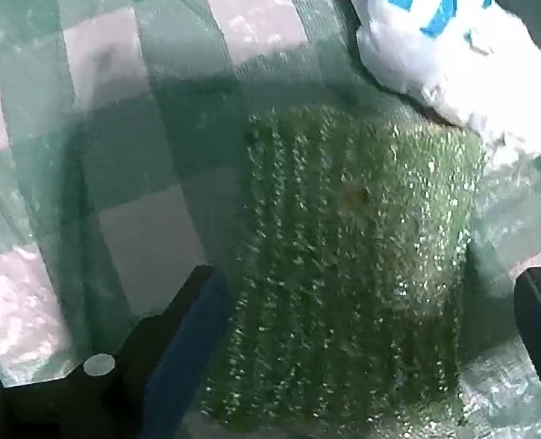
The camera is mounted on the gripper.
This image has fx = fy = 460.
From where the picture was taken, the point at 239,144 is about 5.9 in away.
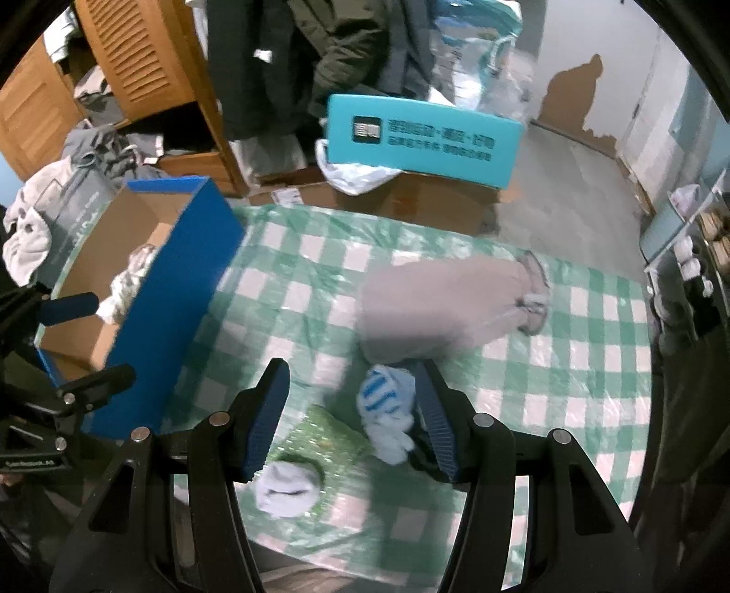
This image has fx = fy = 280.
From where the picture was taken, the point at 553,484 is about 1.8 in away.
